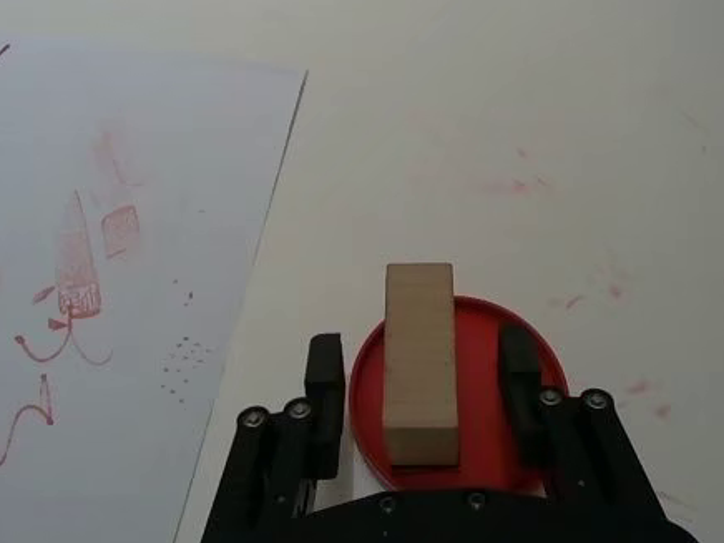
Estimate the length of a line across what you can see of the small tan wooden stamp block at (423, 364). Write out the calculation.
True size ≈ 1.7 cm
Edges: (384, 364), (455, 364)
Size in pixels = 455 − 384 = 71 px
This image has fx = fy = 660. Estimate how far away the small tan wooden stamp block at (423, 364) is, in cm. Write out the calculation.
Distance = focal length × true size / size in pixels = 660 × 1.7 / 71 = 15.8 cm
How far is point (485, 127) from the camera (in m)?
0.27
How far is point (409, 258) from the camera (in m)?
0.23
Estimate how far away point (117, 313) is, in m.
0.22
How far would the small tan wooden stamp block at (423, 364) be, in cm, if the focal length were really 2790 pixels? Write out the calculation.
Distance = focal length × true size / size in pixels = 2790 × 1.7 / 71 = 66.8 cm
